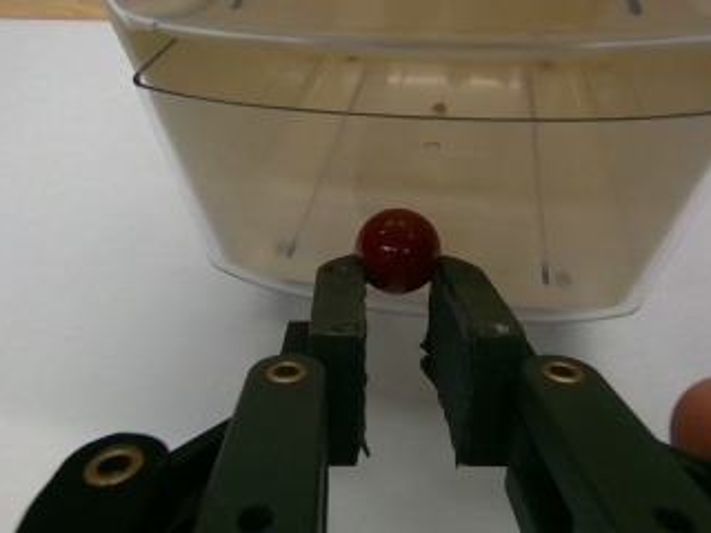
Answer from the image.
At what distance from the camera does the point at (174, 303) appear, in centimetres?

Around 18.8 cm.

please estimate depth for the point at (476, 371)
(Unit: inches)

About 2.9 in.

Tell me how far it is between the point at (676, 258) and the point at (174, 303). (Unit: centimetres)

It's about 19.1 cm.

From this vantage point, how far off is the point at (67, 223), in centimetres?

Roughly 22.0 cm from the viewpoint.

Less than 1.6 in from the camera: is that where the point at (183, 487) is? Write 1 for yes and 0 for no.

0

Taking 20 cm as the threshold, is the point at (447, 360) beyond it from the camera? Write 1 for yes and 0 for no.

0

